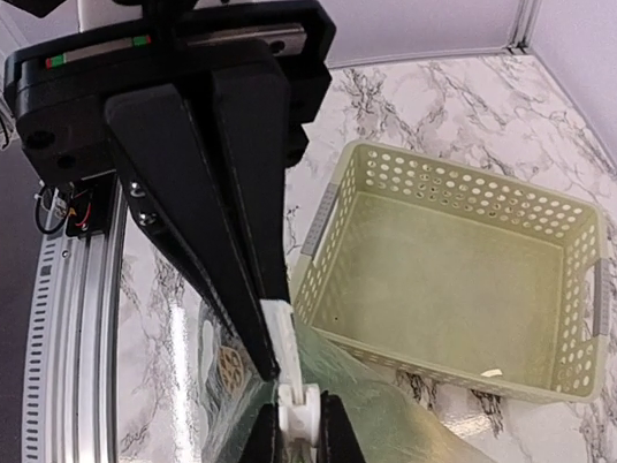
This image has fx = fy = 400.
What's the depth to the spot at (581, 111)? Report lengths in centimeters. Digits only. 52.9
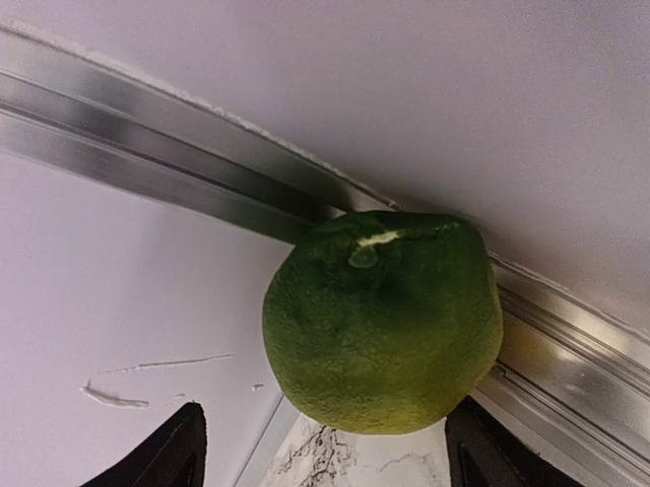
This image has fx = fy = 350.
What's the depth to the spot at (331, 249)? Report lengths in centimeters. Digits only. 8.5
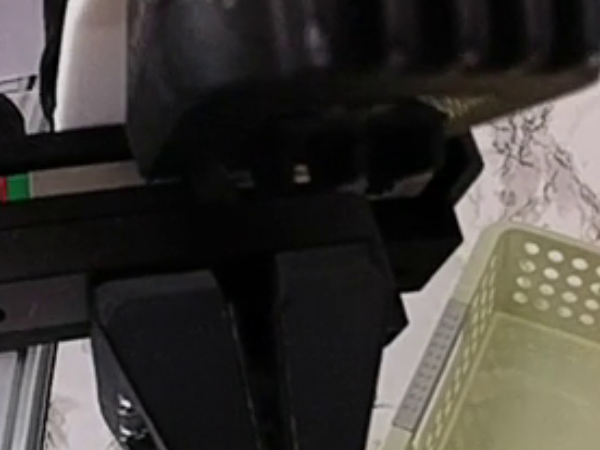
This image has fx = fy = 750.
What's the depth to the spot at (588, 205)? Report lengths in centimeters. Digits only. 52.9
